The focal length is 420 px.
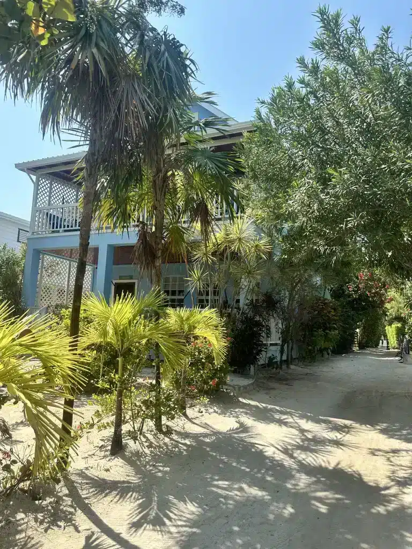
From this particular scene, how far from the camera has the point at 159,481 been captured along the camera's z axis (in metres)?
4.40

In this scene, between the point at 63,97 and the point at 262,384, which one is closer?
the point at 63,97

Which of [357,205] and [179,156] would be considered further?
[179,156]

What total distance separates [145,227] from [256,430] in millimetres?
3806

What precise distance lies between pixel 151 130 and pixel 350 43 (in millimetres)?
3166

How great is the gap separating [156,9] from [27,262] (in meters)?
10.0

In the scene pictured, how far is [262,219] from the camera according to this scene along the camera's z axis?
349 inches

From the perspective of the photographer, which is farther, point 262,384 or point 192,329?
point 262,384

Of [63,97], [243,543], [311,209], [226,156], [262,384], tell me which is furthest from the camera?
[262,384]

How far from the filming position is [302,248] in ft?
23.8

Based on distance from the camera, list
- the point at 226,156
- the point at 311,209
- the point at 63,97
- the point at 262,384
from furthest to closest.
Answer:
the point at 262,384, the point at 226,156, the point at 311,209, the point at 63,97

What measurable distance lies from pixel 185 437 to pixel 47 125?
4403 millimetres

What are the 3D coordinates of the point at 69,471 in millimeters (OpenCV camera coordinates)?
(-1453, 2098, 4488)

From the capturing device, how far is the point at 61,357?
9.82 feet

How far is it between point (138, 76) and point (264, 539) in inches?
194

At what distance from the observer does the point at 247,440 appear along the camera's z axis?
582cm

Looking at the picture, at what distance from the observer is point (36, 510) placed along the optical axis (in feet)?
11.9

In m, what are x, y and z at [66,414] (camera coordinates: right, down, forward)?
(-1.47, 1.48, 4.44)

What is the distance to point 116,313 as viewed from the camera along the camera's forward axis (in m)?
4.80

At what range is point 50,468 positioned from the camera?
11.7 feet

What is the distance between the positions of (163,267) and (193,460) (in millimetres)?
9689

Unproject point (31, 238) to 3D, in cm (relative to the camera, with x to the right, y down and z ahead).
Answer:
(-563, -117, 1360)

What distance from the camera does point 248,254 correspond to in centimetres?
934
